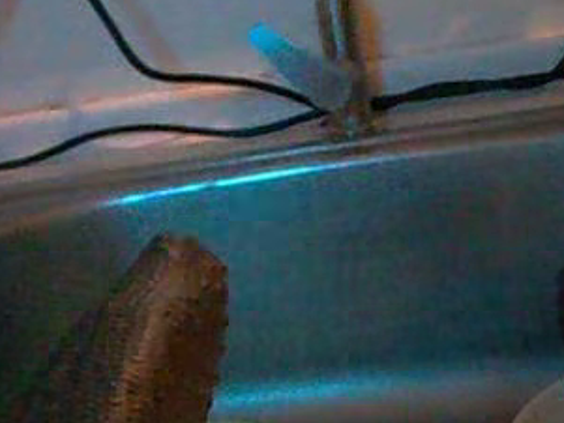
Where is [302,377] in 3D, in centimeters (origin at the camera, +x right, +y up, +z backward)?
(1.5, -10.8, -49.2)

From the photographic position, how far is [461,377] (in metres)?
0.47

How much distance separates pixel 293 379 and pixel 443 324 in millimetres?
104

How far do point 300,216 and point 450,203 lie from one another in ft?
0.30

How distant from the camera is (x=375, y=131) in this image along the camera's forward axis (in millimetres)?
478

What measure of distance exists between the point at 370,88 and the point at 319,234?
12.3 centimetres

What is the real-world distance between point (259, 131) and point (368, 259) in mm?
126

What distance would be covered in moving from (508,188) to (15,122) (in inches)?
13.90

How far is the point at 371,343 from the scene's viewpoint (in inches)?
19.02

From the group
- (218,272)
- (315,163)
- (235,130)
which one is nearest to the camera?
(218,272)

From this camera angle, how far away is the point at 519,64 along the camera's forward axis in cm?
51.4

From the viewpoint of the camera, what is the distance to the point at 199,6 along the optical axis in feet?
1.68

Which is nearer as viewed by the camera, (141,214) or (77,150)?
(141,214)

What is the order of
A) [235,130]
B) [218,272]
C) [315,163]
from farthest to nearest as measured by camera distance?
[235,130] > [315,163] > [218,272]

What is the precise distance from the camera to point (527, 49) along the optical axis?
1.682 feet

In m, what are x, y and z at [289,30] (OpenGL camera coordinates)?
(0.006, 0.123, -0.512)

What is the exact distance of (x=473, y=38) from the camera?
522mm

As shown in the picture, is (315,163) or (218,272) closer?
(218,272)

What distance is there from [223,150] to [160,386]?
440 millimetres

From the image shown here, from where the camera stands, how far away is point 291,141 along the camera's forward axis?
0.51m

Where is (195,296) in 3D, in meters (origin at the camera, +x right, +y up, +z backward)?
(-0.010, -0.010, -0.088)

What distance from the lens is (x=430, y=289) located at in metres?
0.47

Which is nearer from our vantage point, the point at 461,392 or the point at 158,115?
the point at 461,392
